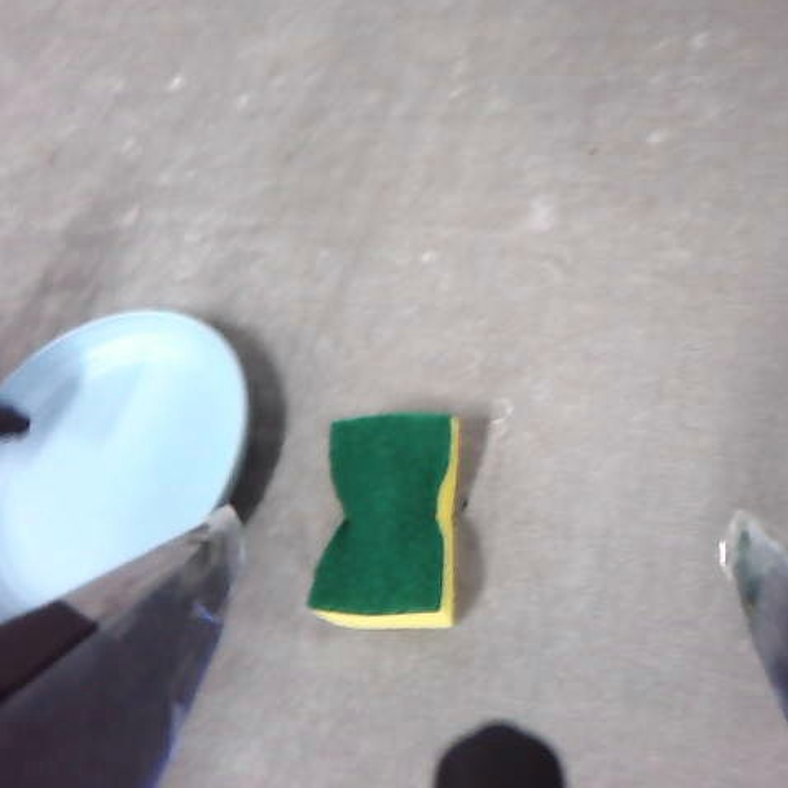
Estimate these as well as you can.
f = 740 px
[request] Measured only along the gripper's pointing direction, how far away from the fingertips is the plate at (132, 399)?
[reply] Estimated 12.6 in.
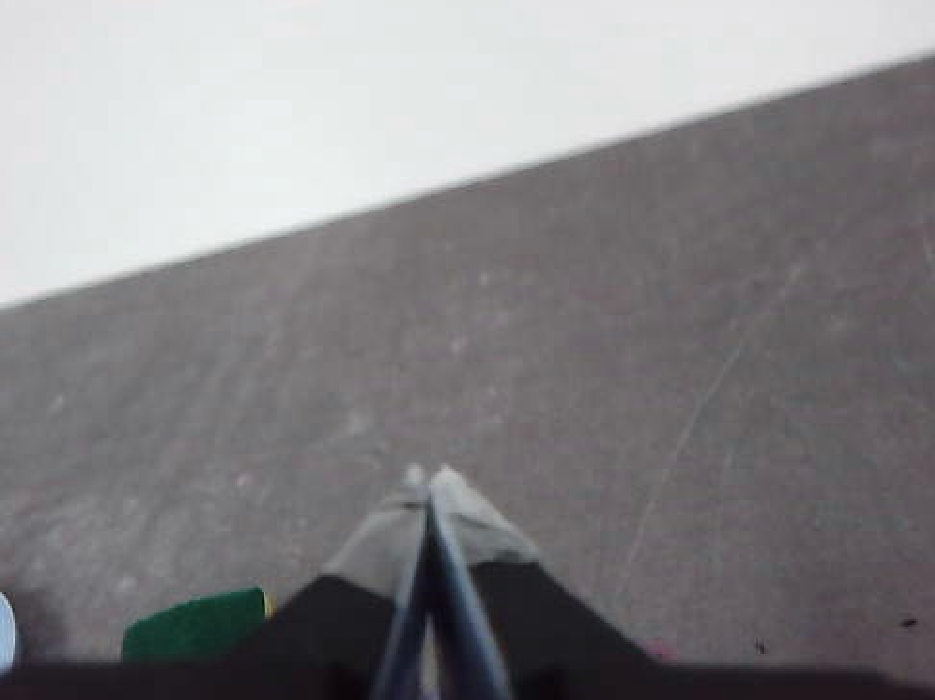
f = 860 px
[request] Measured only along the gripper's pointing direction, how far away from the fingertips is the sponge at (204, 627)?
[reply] Estimated 7.5 in.
